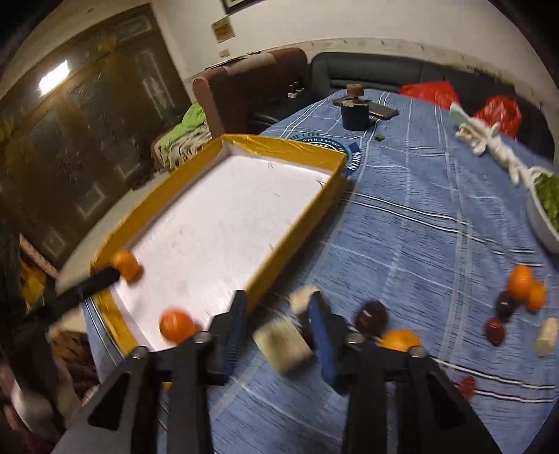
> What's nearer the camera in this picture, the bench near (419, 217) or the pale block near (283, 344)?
The pale block
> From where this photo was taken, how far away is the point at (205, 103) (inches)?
42.2in
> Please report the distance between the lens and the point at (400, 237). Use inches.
7.8in
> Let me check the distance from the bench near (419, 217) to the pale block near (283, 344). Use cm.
20.1cm
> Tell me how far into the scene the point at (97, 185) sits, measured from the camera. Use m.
2.025m
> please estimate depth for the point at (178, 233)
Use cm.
27.0cm
